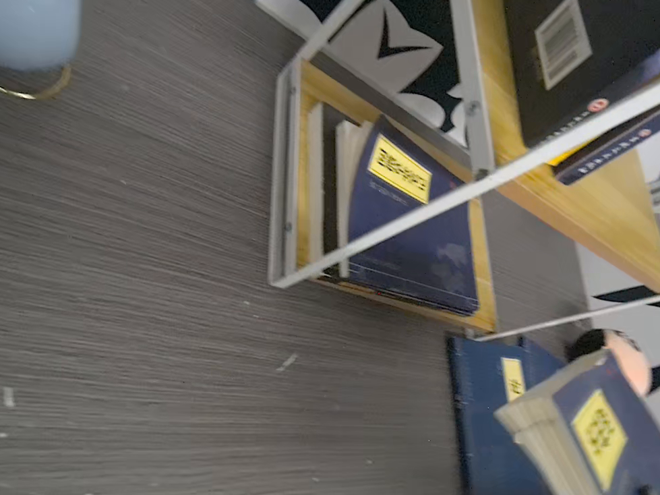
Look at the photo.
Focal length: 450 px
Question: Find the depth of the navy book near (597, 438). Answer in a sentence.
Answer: I'd say 230 millimetres.

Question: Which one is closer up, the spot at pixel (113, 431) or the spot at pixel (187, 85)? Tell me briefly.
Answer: The spot at pixel (113, 431), I think.

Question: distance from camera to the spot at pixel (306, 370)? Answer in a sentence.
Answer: It's roughly 371 millimetres from the lens.

